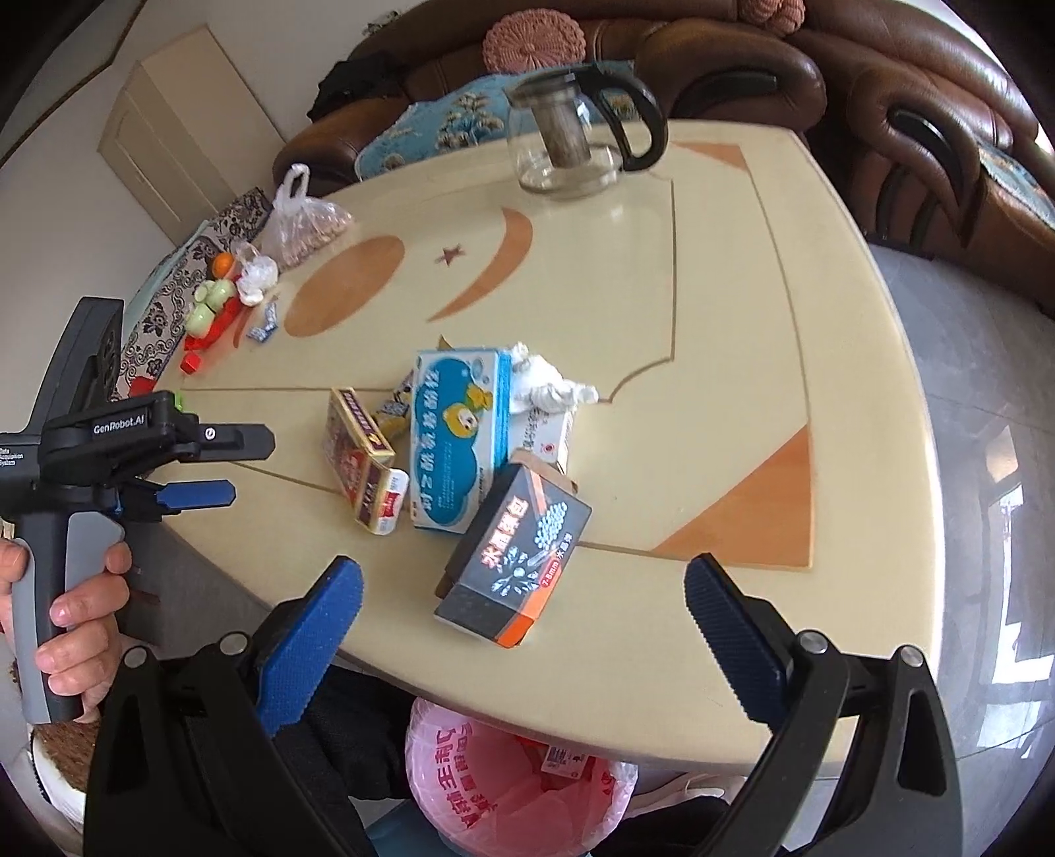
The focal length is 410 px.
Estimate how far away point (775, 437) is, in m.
0.22
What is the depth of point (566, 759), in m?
0.48
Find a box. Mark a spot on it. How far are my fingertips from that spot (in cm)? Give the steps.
Where the fingertips would meet: at (525, 557), depth ~ 12.9 cm
Box: at (459, 412), depth ~ 23.2 cm
Forward = object depth - fingertip depth = 23.2 - 12.9 = 10.3 cm
Right of the fingertips ~ -3.7 cm
Down from the fingertips ~ -5.6 cm
Straight-line distance = sqrt(forward**2 + right**2 + down**2) = sqrt(10.3**2 + (-3.7)**2 + (-5.6)**2) = 12.3 cm
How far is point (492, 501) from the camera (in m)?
0.21
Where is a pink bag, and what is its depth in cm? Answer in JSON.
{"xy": [478, 780], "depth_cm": 41.2}
